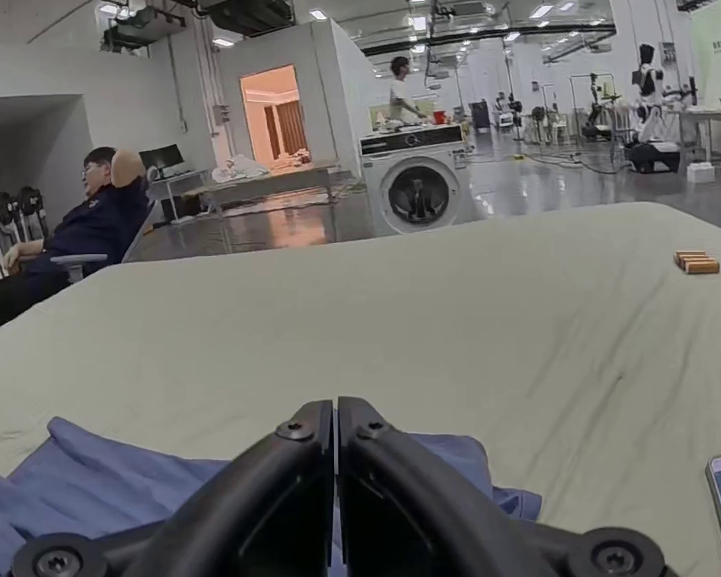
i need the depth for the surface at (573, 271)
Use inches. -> about 27.8 in
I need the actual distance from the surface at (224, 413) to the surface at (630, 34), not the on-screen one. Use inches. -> about 305.7 in
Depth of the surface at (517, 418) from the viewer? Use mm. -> about 407 mm
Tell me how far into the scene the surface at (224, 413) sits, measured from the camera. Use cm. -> about 49.9 cm
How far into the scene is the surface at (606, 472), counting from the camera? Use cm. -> about 30.5 cm
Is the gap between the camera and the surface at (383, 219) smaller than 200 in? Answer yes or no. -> yes
